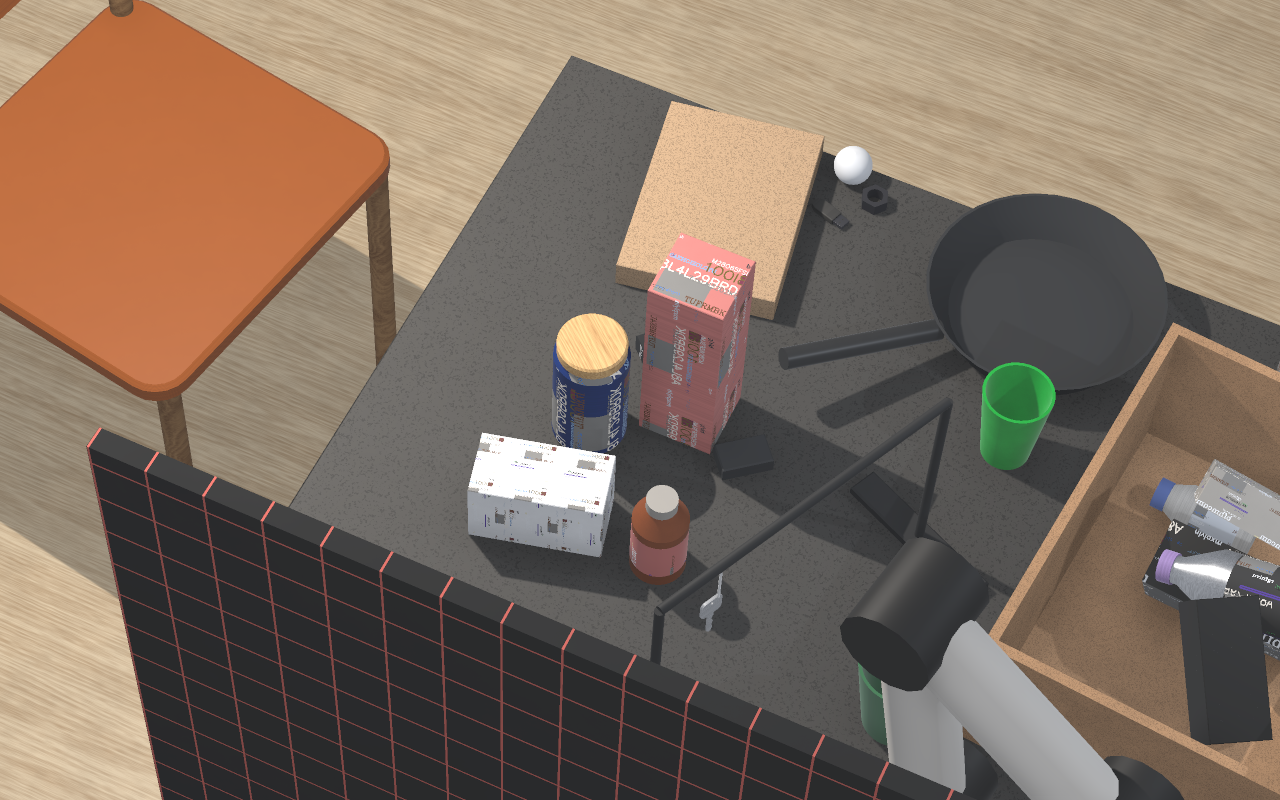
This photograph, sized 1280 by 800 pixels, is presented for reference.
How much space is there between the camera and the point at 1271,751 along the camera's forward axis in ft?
9.06

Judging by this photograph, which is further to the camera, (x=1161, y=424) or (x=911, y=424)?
(x=1161, y=424)

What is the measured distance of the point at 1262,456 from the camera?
2883 millimetres

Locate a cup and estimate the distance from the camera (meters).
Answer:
(1013, 413), 2.928 meters

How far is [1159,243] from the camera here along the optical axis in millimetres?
4060

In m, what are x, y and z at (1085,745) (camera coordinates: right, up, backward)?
(0.349, -0.271, -2.367)

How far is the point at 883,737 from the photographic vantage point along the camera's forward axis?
2740 millimetres

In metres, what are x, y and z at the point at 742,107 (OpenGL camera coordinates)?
(0.141, 0.403, -4.164)

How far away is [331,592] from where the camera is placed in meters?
2.38

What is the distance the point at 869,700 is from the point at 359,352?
1388 mm

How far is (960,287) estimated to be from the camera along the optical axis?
303.9 centimetres

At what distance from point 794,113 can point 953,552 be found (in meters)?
1.88

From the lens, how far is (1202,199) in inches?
161.58

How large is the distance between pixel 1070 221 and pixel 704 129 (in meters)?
0.39

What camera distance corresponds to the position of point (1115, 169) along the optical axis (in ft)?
13.54

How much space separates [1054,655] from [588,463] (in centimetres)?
46.9

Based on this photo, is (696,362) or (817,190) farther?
(817,190)

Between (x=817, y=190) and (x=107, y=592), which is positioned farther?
(x=107, y=592)
